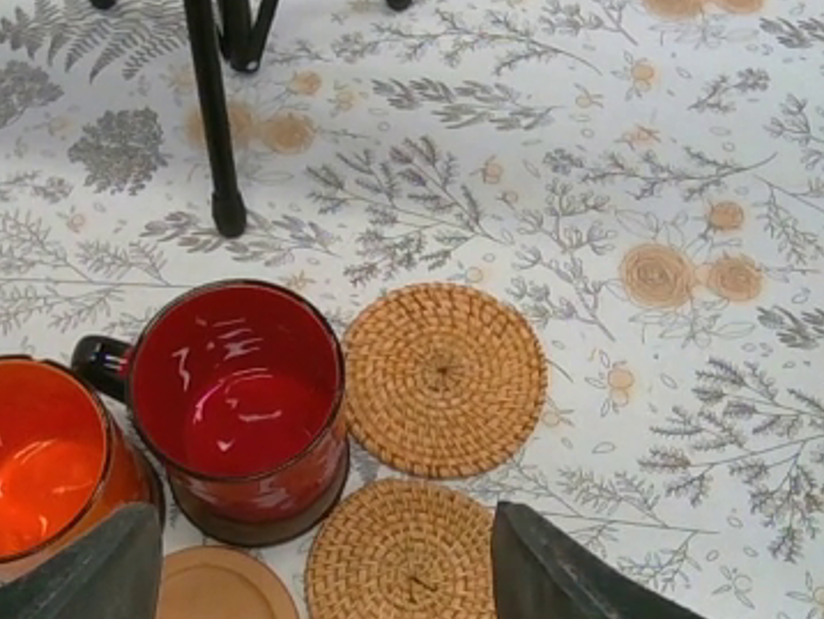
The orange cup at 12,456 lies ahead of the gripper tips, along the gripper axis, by 17.6 cm.
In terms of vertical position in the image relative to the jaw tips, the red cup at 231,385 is further up.
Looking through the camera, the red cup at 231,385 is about 44.2 cm away.
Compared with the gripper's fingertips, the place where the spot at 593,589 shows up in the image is lower.
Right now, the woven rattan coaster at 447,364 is 31.8 cm from the gripper tips.
